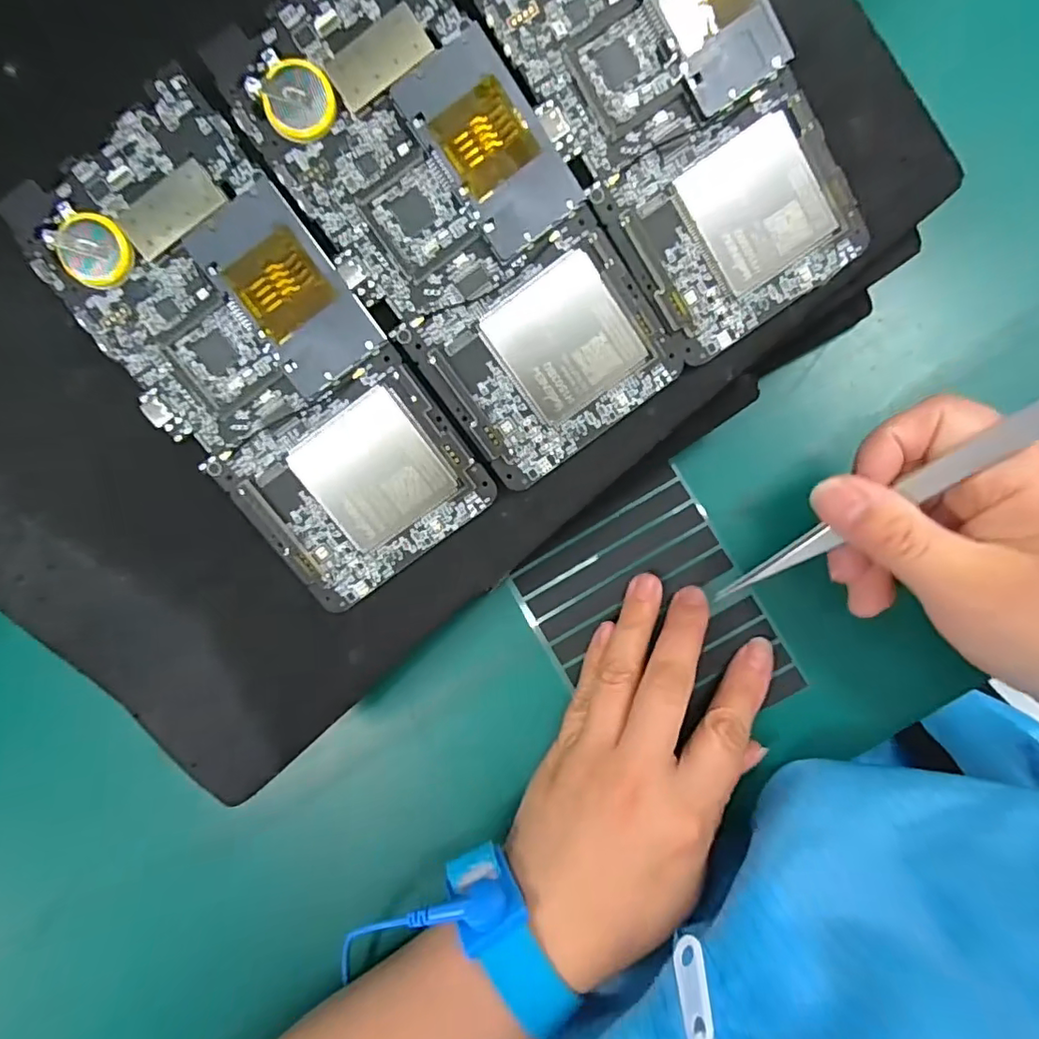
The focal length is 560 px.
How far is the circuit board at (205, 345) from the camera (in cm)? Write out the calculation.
Endpoints: (81, 158), (430, 550)
True size ≈ 16.5 cm
Size in the image = √((430 − 81)² + (550 − 158)²) = 525 px
Depth = focal length × true size / size in the image = 560 × 16.5 / 525 = 17.6 cm
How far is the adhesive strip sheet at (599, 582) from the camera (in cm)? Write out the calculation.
Endpoints: (653, 475), (785, 700)
True size ≈ 12.1 cm
Size in the image = √((785 − 653)² + (700 − 475)²) = 261 px
Depth = focal length × true size / size in the image = 560 × 12.1 / 261 = 26.0 cm
